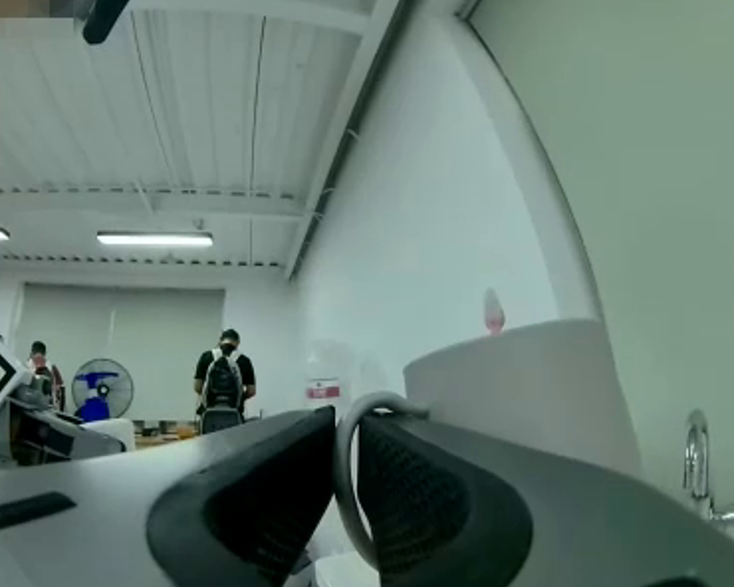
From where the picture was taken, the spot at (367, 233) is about 171 cm away.
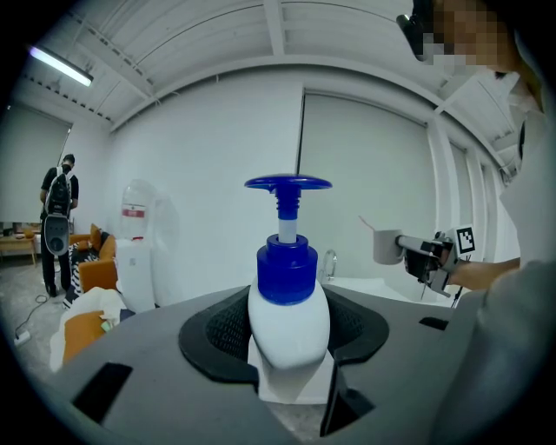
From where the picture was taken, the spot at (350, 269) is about 94 cm away.
